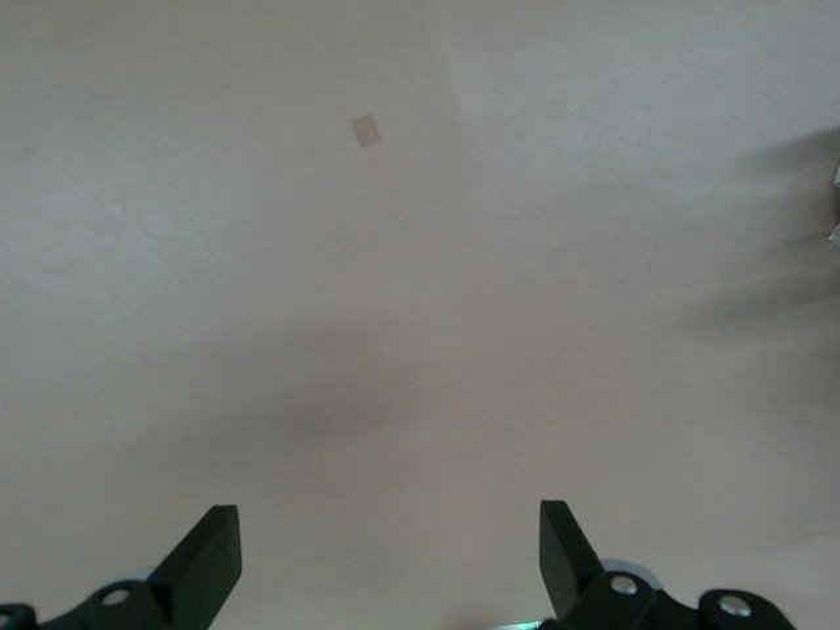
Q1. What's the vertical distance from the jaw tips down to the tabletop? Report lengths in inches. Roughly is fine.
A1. approximately 16 in

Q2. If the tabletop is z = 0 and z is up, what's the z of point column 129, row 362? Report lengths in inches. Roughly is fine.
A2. approximately 0 in

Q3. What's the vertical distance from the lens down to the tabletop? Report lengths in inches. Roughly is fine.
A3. approximately 22 in

